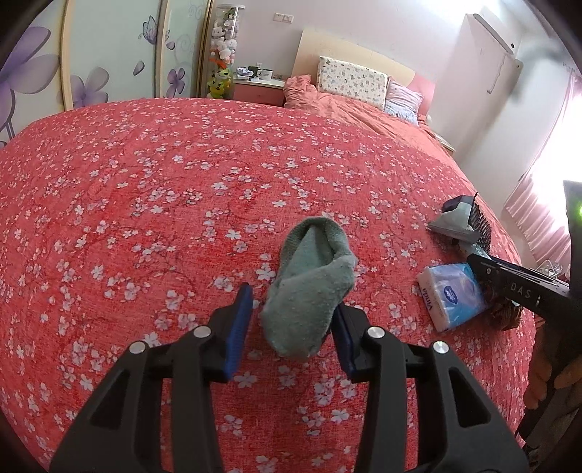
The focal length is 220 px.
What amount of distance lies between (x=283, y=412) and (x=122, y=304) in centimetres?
10.9

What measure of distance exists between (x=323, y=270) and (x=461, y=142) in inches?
123.28

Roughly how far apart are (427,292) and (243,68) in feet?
6.564

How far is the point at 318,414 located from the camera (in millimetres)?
91

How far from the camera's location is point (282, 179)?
20.8 centimetres

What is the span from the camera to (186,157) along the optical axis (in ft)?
0.653

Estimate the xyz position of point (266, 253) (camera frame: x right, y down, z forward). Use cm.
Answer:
(-1.6, 1.0, 15.1)

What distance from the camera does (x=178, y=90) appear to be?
1253 millimetres

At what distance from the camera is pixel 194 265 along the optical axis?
13.1 cm

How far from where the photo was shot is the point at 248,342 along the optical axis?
0.363 feet

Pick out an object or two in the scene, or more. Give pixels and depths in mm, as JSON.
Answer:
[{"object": "grey-green sock", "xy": [309, 287], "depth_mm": 94}, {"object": "red flowered blanket", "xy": [182, 204], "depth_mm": 160}]

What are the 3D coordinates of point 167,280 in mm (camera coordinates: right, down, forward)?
(-74, 26, 120)

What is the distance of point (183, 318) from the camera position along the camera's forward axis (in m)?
0.109

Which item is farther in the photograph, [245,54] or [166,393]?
[245,54]

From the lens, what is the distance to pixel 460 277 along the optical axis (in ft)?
0.499

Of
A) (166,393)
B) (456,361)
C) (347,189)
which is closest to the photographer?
(456,361)

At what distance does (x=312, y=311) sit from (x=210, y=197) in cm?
12.7

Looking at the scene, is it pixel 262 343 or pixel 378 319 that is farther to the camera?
pixel 378 319
